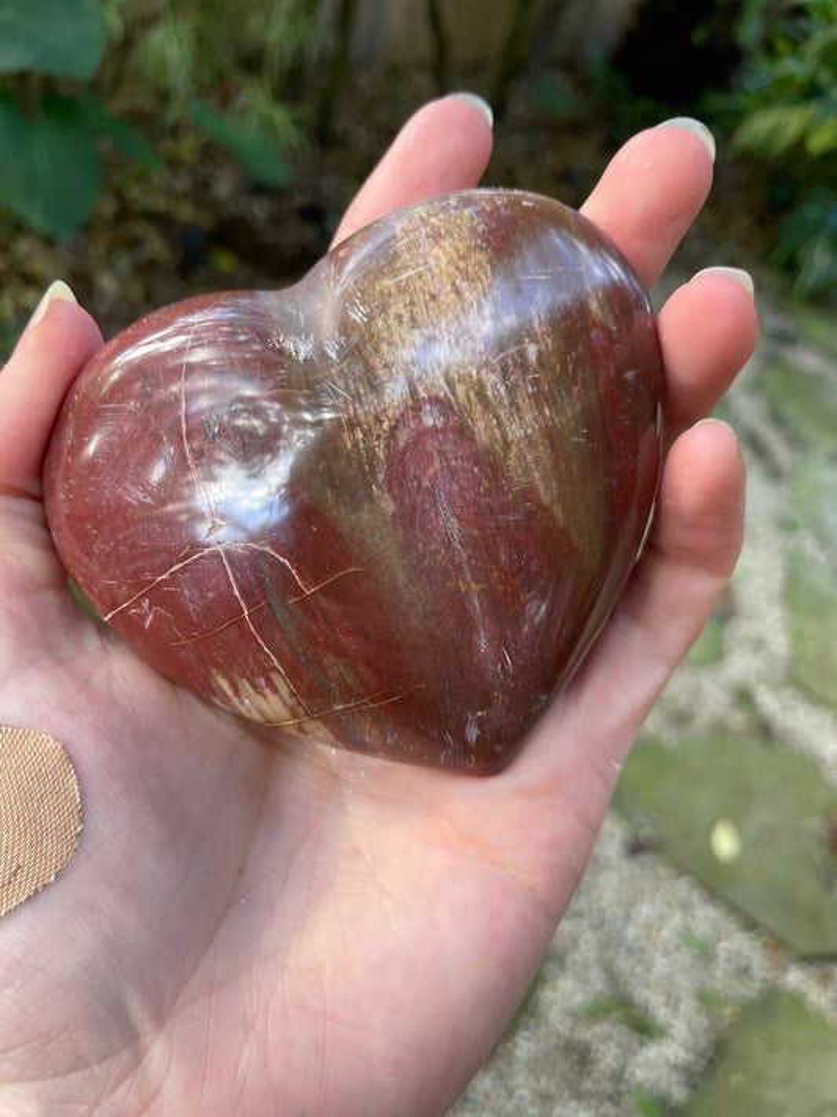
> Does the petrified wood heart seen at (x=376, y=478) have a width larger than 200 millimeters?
No
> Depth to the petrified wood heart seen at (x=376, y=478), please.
Around 223 millimeters
